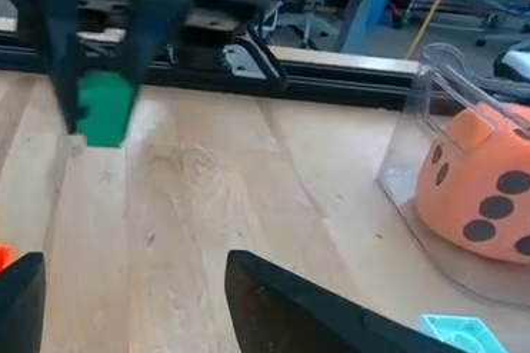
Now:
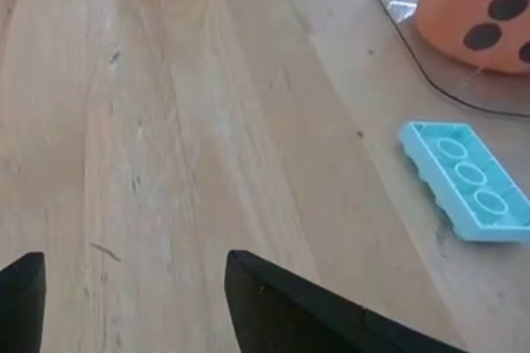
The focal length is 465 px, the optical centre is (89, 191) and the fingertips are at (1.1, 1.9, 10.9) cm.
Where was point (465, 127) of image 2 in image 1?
[476, 321]
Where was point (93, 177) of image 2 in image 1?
out of view
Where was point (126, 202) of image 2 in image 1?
out of view
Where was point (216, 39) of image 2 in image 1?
[240, 223]
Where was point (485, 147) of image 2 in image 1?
[498, 343]
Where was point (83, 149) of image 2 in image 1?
[127, 331]
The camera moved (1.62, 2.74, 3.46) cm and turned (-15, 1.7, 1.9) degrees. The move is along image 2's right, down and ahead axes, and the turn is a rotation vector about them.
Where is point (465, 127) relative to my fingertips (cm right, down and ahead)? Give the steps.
In image 1: (476, 321)
Lens distortion: small
With the camera's turn undone = (476, 321) rotated by (15, -1.7, -1.9) degrees = (443, 183)
Shift in y = 183 - 127 = 56 px
Pixels from centre = 183 - 191 = -8 px
Depth = (focal length × move down - pixels from centre × move ahead) / shift = (465 × 2.74 - (-8) × 3.46) / 56 = (1274.1 - (-27.68)) / 56 = 1301.78 / 56 = 23.2 cm
Right of the camera ≈ 19.0 cm
Down from the camera ≈ -3.2 cm
From the fingertips = (right, down, depth) - fingertips = (19.0, -3.2, 23.2) - (1.1, 1.9, 10.9) = (17.9, -5.1, 12.3) cm
Between the fingers? no
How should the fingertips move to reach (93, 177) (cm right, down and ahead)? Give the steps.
In image 1: out of view, so can't triangulate
Depth ≈ 20.5 cm
Right of the camera = (x - centre x) × depth / focal length = (93 - 89) × 20.5 / 465 = 0.2 cm
Down from the camera = (y - centre y) × depth / focal length = (177 - 191) × 20.5 / 465 = -0.6 cm
From the fingertips = (right, down, depth) - fingertips = (0.2, -0.6, 20.5) - (1.1, 1.9, 10.9) = (-0.9, -2.5, 9.6) cm
Between the fingers? no
